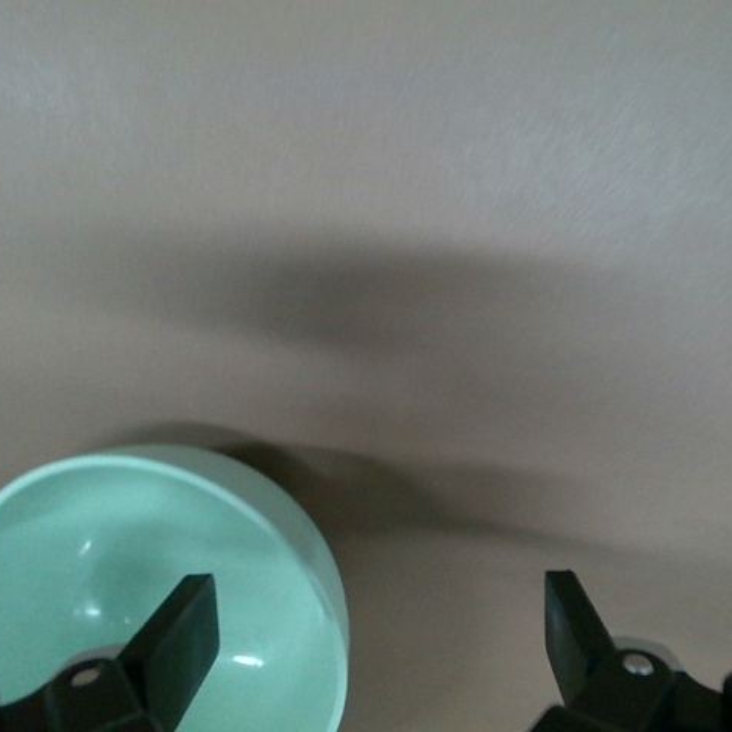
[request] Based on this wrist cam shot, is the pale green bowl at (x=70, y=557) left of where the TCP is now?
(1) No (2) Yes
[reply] (2) Yes
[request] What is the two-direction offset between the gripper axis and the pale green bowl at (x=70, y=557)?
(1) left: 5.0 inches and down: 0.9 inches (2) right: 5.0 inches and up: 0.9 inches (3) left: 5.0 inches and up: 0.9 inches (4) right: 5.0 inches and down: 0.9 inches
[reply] (1) left: 5.0 inches and down: 0.9 inches
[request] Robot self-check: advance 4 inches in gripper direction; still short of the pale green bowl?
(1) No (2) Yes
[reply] (1) No
